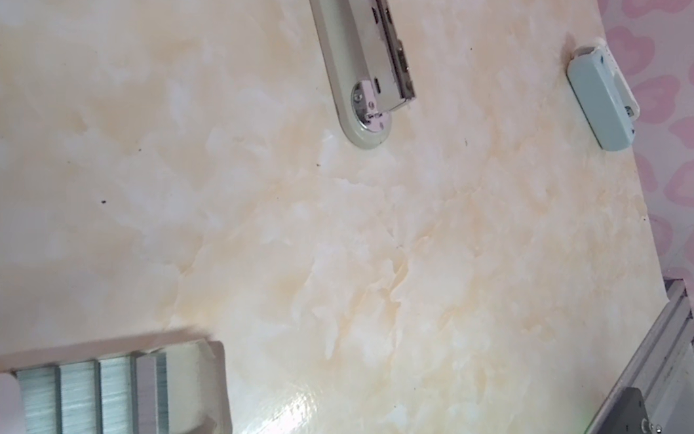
how far is the spot at (x=531, y=4) from the spot at (x=464, y=3) in real life
Measure in inches.
4 inches
Could you tell me how far apart the spot at (x=285, y=421) and the spot at (x=350, y=98) really are? Measure in inches.
7 inches
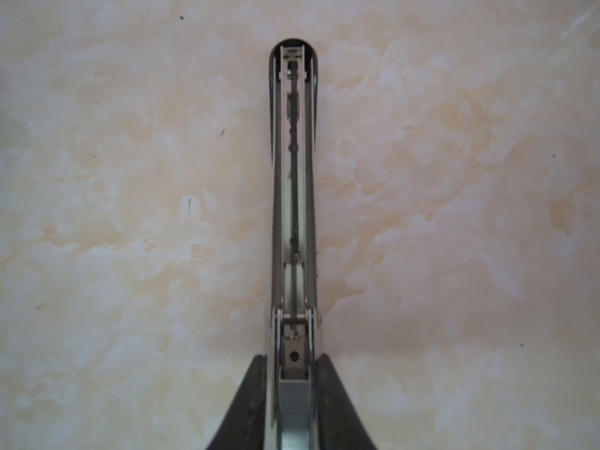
how far is the spot at (x=159, y=258) from the spot at (x=242, y=409) in real life
Measure in inches.
4 inches
Could you tell me how far apart the spot at (x=265, y=30) and the spot at (x=512, y=234) really are? Measure in inches.
8 inches
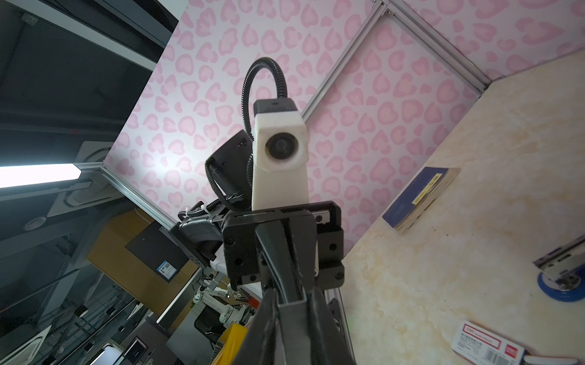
how far is the spot at (x=329, y=90) from the spot at (x=482, y=295) in real life
Measure in inches.
25 inches
Could you tell me how far apart the spot at (x=398, y=323) and the spot at (x=483, y=152) really are? Measure in inches.
15 inches
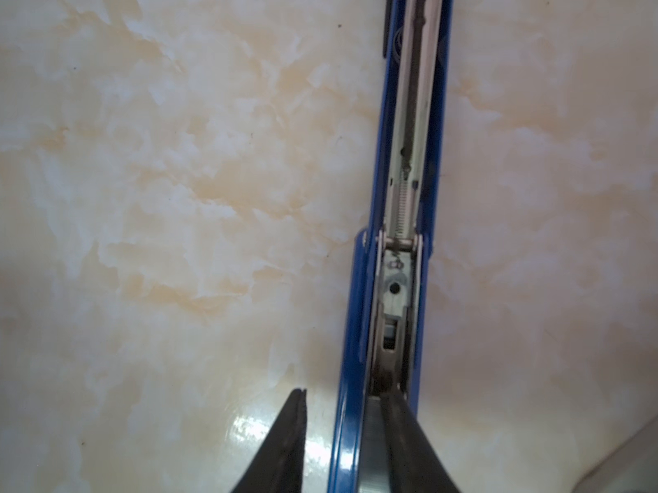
how far is the spot at (x=318, y=77) from the spot at (x=607, y=398) in real life
Measure in inches.
7 inches
Could you tell me how far apart the spot at (x=559, y=428) and the spot at (x=521, y=321) really are? Measure in inches.
2 inches
